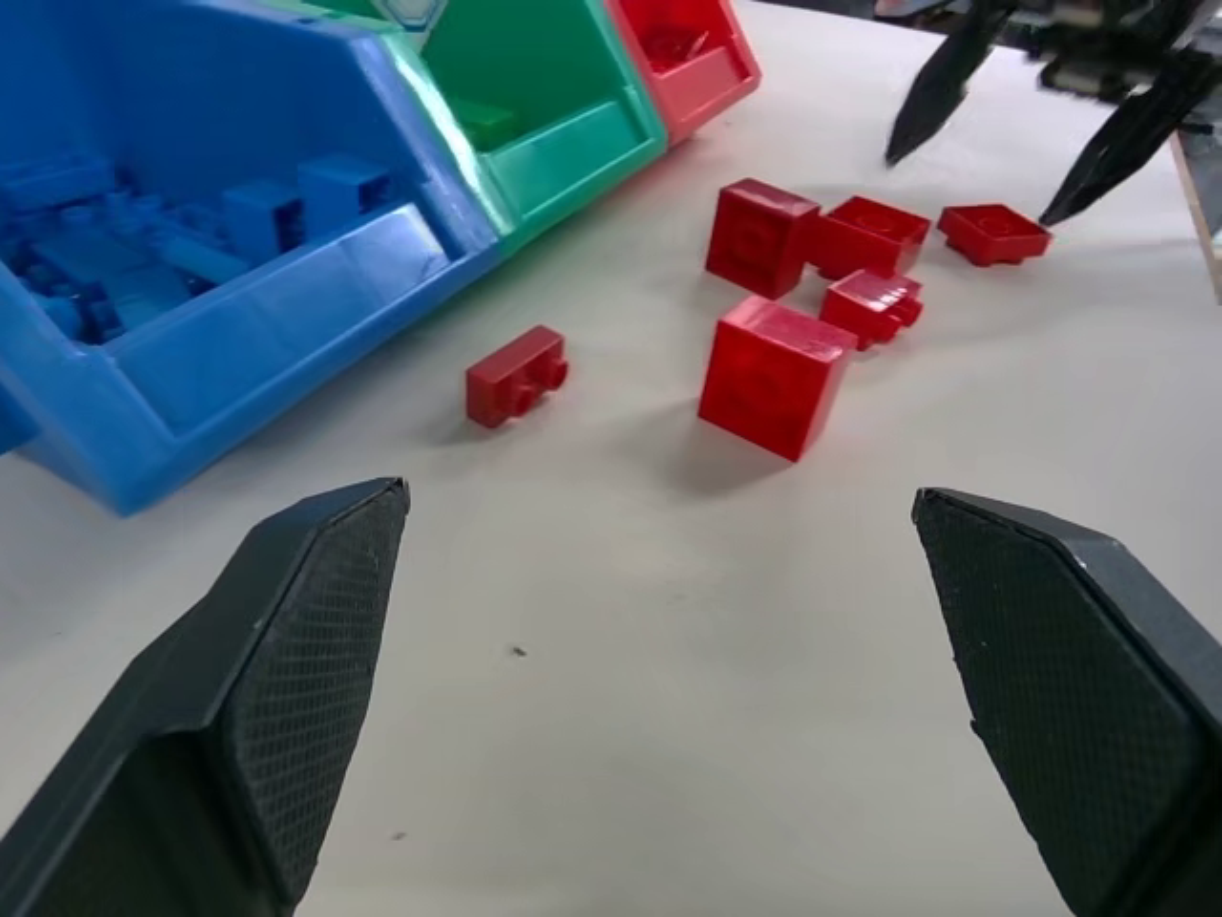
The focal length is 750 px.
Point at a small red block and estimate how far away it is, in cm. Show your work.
Location: (760, 224)
Opposite edges: (746, 287), (773, 188)
Size in pixels = √((773 − 746)² + (287 − 188)²) = 103 px
Real size ≈ 3.6 cm
Distance = focal length × real size / size in pixels = 750 × 3.6 / 103 = 26.2 cm
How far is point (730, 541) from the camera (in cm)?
18.6
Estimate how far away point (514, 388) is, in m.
0.207
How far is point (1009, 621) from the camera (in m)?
0.080
